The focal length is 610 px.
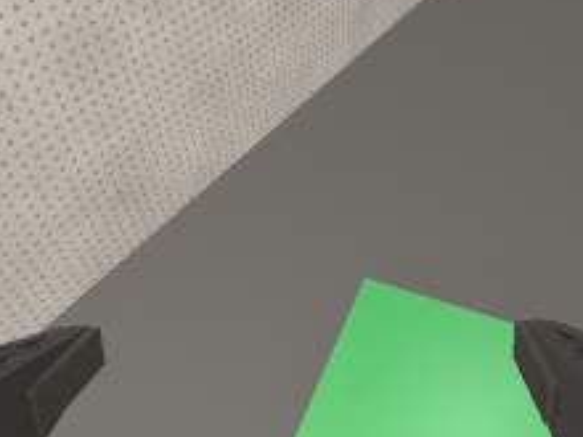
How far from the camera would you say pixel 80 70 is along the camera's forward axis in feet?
1.20

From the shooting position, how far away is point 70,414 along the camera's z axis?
17.0 centimetres

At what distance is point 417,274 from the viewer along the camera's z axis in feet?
0.62

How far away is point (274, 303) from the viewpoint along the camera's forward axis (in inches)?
7.34

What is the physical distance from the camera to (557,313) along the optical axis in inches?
6.89

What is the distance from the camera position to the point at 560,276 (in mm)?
183

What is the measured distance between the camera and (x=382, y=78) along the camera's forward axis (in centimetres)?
25.1

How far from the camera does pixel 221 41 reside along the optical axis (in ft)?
1.45
